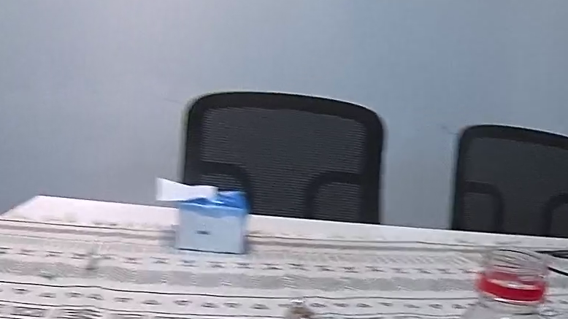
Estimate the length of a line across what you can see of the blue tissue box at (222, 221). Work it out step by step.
True span ≈ 10.0 cm
Edges: (178, 219), (247, 223)
Apparent span = √((247 - 178)² + (223 - 219)²) = 69 px
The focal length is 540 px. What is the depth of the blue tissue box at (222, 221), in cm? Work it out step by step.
Distance = focal length · true span / apparent span = 540 · 10.0 / 69 = 78.3 cm
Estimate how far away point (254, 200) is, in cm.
113.5
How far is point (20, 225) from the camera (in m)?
0.737
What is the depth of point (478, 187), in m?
1.295
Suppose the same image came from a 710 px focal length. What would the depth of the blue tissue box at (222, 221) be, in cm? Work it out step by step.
Distance = focal length · true span / apparent span = 710 · 10.0 / 69 = 102.9 cm
